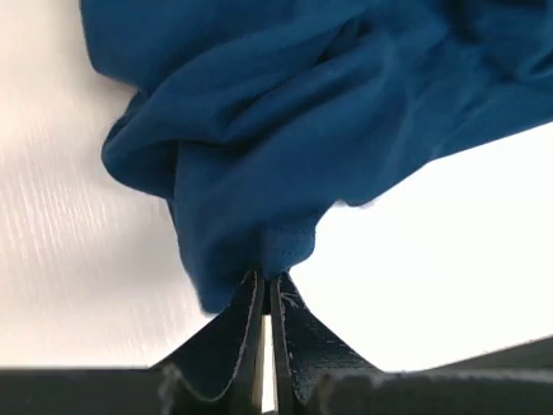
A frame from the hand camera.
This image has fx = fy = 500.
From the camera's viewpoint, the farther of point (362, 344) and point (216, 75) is point (362, 344).
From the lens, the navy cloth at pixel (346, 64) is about 18.1 centimetres away.
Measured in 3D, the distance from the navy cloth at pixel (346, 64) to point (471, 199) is 10.9 centimetres.
